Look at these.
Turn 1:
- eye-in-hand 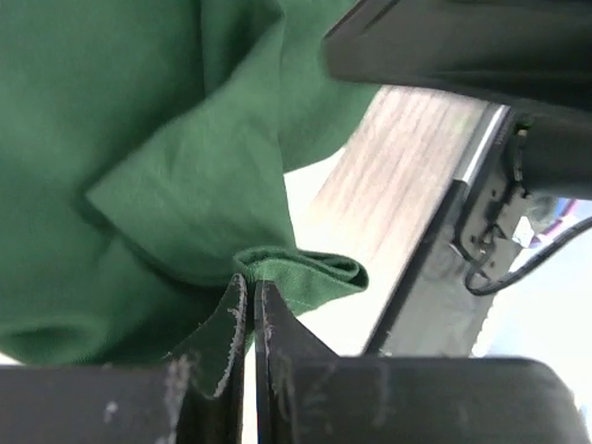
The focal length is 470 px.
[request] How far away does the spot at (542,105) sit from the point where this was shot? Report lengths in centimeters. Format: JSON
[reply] {"result_cm": 11.0}
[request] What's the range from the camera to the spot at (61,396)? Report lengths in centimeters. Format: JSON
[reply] {"result_cm": 3.1}
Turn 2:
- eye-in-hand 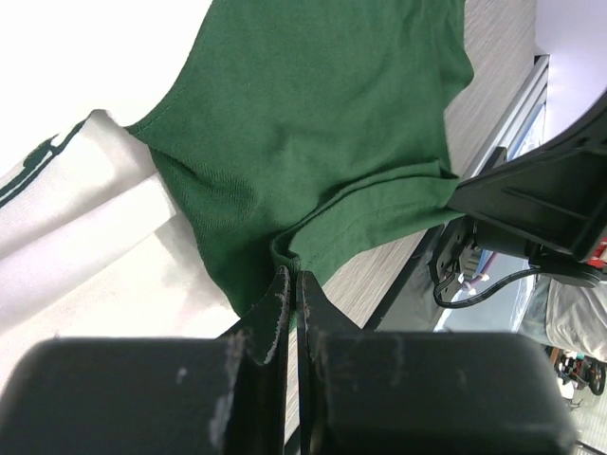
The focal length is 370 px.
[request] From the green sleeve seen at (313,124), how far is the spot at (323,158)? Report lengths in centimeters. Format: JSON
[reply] {"result_cm": 1.7}
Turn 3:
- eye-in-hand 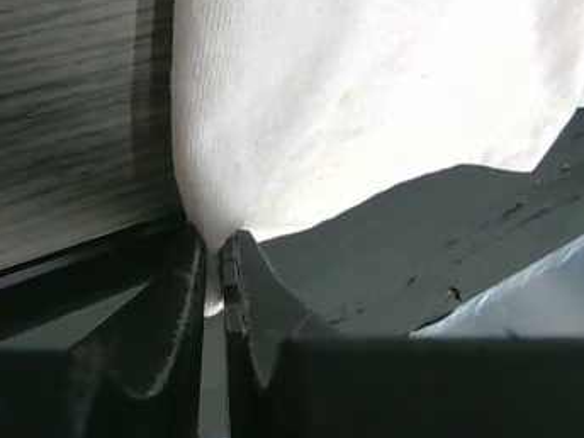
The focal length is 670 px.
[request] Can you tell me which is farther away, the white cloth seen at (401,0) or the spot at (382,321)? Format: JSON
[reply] {"result": "spot at (382,321)"}
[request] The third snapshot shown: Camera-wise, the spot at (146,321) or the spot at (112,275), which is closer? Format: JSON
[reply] {"result": "spot at (146,321)"}
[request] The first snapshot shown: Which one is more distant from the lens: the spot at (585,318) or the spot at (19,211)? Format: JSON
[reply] {"result": "spot at (585,318)"}
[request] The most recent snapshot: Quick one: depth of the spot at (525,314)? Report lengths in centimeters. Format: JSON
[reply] {"result_cm": 40.3}
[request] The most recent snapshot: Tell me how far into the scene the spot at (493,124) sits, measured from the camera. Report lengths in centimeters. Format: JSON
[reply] {"result_cm": 19.4}
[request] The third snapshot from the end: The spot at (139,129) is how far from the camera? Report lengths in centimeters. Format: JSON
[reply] {"result_cm": 17.6}
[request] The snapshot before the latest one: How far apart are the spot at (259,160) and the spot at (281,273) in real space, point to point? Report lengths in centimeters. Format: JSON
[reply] {"result_cm": 4.8}
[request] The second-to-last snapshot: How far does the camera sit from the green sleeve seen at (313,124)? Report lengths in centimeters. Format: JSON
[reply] {"result_cm": 18.1}
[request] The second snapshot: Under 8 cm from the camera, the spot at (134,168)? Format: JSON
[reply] {"result": false}
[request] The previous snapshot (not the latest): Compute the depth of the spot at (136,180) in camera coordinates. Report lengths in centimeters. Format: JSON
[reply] {"result_cm": 13.6}
